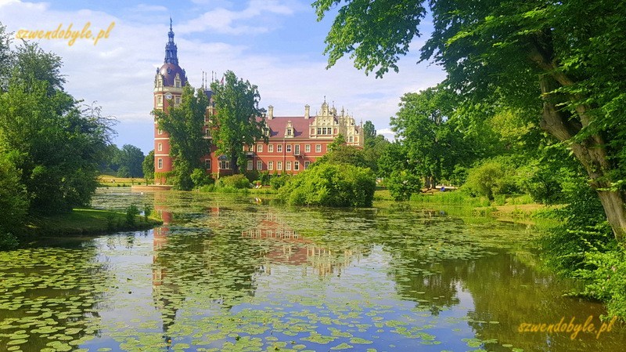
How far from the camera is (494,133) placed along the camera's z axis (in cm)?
4456

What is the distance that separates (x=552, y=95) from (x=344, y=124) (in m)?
65.5

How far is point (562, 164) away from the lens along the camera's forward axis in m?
8.96

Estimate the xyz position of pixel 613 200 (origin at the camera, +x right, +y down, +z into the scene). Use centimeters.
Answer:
(474, 38, 777)

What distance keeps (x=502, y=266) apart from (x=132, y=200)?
31780mm

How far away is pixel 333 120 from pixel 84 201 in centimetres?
5345

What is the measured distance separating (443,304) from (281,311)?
119 inches

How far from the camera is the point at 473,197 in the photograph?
1505 inches

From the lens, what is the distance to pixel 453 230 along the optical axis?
2095 centimetres

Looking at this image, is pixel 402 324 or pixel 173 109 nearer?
pixel 402 324

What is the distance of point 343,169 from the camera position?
3797 centimetres

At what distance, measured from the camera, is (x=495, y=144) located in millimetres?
44531

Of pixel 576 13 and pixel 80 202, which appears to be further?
pixel 80 202

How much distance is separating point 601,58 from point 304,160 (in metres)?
65.4

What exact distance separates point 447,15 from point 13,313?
899cm

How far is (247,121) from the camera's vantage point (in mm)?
63125

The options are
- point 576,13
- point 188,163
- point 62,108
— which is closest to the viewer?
point 576,13

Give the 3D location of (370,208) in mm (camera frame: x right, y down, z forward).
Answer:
(3969, 2268, 34000)

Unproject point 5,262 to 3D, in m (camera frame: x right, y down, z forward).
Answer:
(-7.21, 2.02, 11.54)

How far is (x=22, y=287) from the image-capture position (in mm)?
9211

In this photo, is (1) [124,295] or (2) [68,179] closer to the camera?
(1) [124,295]

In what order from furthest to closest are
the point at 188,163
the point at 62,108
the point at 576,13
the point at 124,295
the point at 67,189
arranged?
the point at 188,163, the point at 62,108, the point at 67,189, the point at 124,295, the point at 576,13

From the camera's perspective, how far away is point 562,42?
26.7 feet
